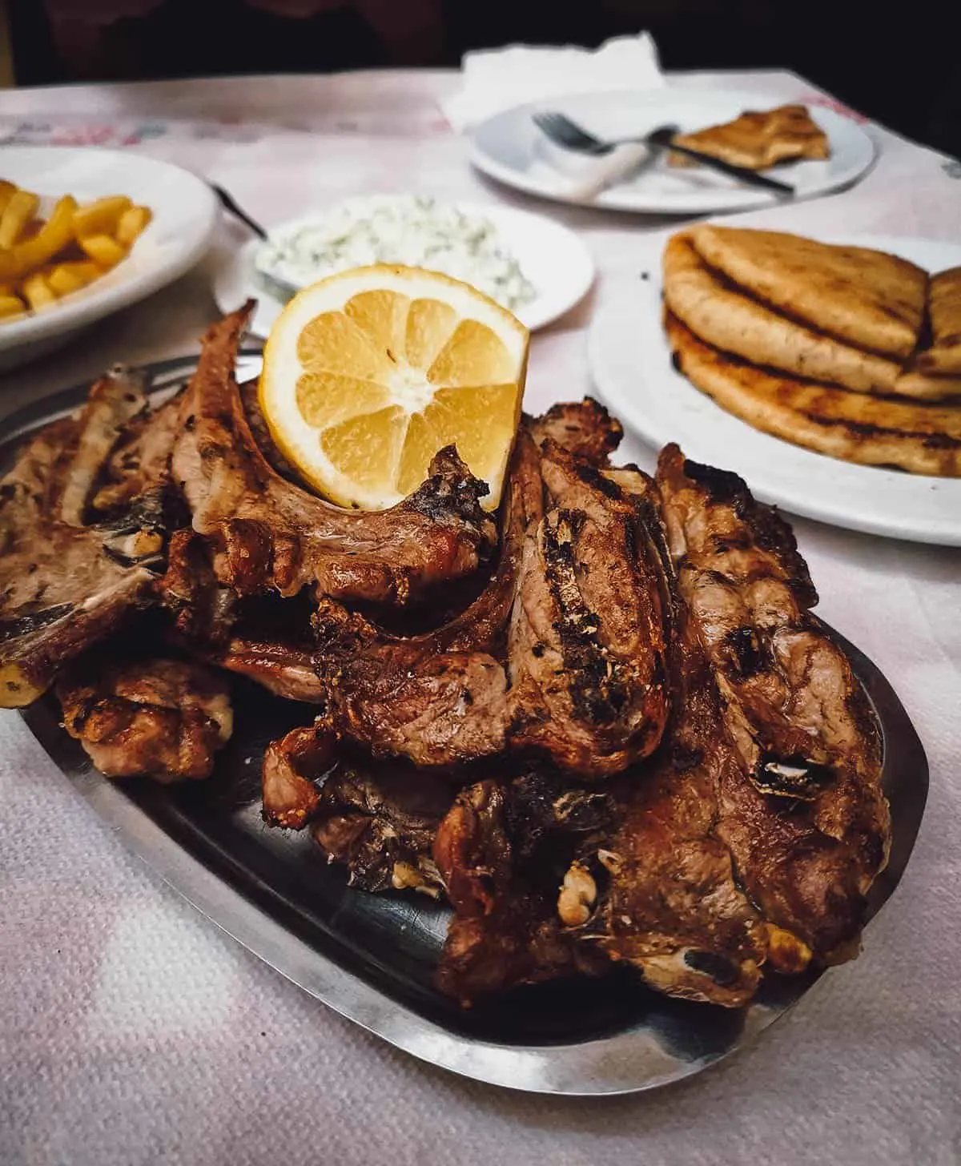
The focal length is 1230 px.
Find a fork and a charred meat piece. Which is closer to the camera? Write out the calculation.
Fork: pixel (654, 140), depth ≈ 62.4 cm
Charred meat piece: pixel (780, 711), depth ≈ 28.2 cm
Comparison: 28.2 < 62.4
Answer: charred meat piece
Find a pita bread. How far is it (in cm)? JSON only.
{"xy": [823, 283], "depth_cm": 43.9}
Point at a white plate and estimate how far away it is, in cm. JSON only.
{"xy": [657, 178], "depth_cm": 62.4}
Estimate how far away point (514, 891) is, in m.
0.269
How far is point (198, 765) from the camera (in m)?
0.294
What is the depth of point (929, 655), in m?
0.362
